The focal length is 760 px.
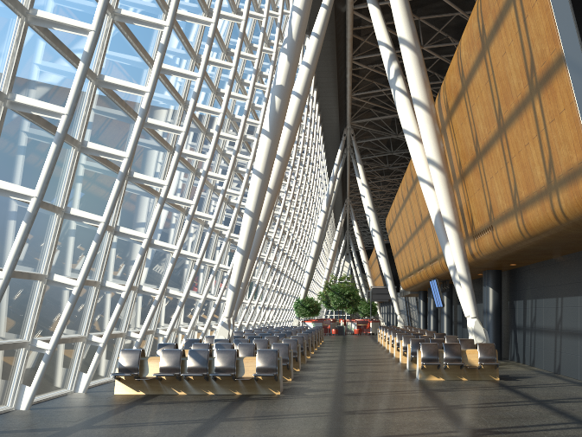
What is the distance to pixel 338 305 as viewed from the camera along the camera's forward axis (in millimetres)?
54315

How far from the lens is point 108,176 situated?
14.7m

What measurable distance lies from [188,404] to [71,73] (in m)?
5.66

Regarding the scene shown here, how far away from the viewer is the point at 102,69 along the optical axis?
13358 millimetres

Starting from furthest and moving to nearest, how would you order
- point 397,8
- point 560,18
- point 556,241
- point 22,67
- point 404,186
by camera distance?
point 404,186, point 397,8, point 556,241, point 560,18, point 22,67

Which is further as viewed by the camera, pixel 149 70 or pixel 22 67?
pixel 149 70

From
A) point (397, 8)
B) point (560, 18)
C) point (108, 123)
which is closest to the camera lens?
point (560, 18)

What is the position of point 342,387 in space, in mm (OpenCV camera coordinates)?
(1101, 3590, 15955)

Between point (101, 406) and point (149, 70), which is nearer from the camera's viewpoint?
point (101, 406)

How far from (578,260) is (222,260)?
47.0 feet

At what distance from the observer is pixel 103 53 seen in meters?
13.0

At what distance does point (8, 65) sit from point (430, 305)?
117 feet

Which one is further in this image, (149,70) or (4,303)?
(149,70)

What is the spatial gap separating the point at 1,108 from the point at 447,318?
29.7m

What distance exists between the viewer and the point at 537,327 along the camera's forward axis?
21.3 meters

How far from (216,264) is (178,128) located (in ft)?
27.4

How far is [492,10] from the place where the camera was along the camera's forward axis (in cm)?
1445

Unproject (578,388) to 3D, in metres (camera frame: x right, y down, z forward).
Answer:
(5.98, 3.52, 15.30)

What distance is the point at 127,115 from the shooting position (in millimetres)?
15044

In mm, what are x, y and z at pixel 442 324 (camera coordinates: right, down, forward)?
(7505, 5251, 37169)

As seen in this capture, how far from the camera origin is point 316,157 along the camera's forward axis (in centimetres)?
4833

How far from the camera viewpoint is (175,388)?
48.5 feet

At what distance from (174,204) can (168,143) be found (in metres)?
2.21
